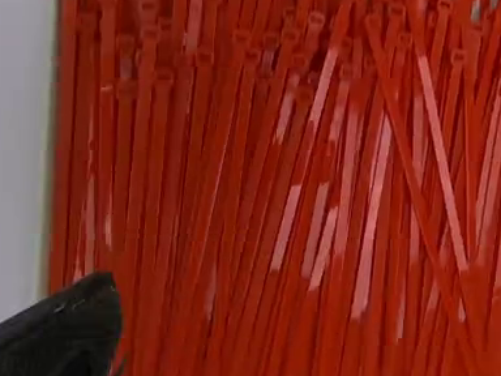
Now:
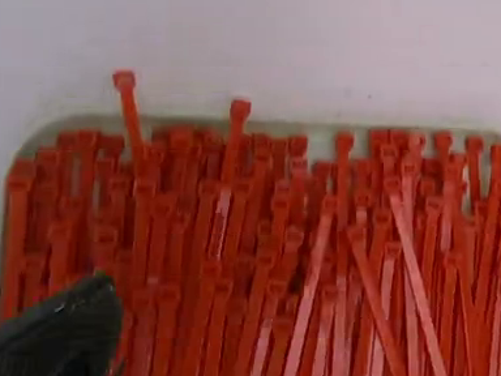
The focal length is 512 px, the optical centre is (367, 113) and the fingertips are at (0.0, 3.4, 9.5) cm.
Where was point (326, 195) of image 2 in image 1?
out of view
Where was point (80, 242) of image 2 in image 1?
[125, 7]
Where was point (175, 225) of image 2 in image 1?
out of view
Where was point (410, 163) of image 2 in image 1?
out of view
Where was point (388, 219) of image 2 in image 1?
[402, 13]
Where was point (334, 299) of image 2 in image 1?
[350, 77]
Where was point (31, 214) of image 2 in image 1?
out of view
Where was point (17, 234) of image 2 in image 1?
out of view
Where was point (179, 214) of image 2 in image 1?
out of view
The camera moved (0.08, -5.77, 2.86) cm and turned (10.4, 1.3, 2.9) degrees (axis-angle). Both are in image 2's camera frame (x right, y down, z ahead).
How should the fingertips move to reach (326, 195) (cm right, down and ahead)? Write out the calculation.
In image 1: out of view, so can't triangulate
Depth ~ 25.7 cm
Right of the camera = (x - centre x) * depth / focal length = (326 - 367) * 25.7 / 512 = -2.1 cm
Down from the camera = (y - centre y) * depth / focal length = (195 - 113) * 25.7 / 512 = 4.1 cm
From the fingertips = (right, down, depth) - fingertips = (-2.1, 4.1, 25.7) - (0.0, 3.4, 9.5) = (-2.1, 0.7, 16.2) cm
Between the fingers? no
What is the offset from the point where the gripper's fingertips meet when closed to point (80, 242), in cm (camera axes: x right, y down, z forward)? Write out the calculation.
In image 1: (125, 7)
Lens distortion: small
Corrected for the turn = (125, 7) rotated by (-10.4, -1.3, -2.9) degrees = (113, 113)
Parallax in y = 113 - 242 = -129 px
Pixels from centre = 113 - 113 = 0 px
Depth = (focal length * move down - pixels from centre * move ahead) / parallax = (512 * (-5.77) - 0 * 2.86) / (-129) = (-2954.24 - 0) / (-129) = -2954.24 / (-129) = 22.9 cm
Right of the camera ~ -13.0 cm
Down from the camera ~ 5.8 cm
From the fingertips = (right, down, depth) - fingertips = (-13.0, 5.8, 22.9) - (0.0, 3.4, 9.5) = (-13.0, 2.4, 13.4) cm
Between the fingers? no
